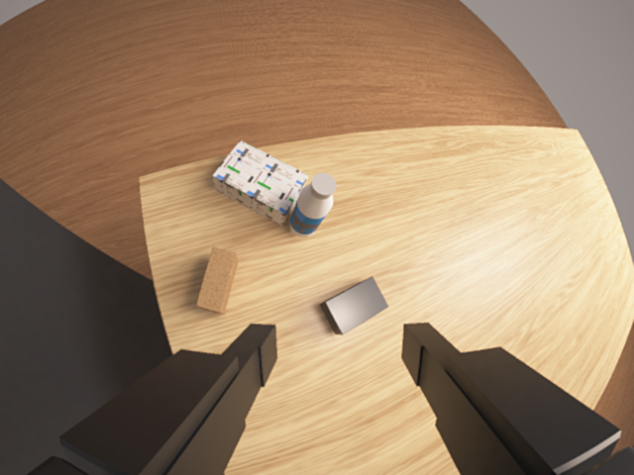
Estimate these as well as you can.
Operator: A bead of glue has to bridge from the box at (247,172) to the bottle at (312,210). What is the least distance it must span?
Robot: Around 0.5 cm
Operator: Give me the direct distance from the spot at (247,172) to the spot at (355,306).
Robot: Around 25.5 cm
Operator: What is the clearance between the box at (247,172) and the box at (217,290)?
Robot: Around 8.6 cm
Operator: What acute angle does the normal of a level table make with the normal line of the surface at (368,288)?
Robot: Around 0°
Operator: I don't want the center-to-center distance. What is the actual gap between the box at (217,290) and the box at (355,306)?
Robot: Around 13.4 cm
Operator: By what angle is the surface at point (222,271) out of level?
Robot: Around 0°
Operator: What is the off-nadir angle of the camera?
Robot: Around 23°
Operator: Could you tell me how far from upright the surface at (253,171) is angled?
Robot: Around 90°
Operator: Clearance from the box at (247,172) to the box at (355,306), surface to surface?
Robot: Around 13.6 cm
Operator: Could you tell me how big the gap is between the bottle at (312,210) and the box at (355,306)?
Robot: Around 10.2 cm
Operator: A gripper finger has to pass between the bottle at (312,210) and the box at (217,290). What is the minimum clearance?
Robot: Around 9.8 cm
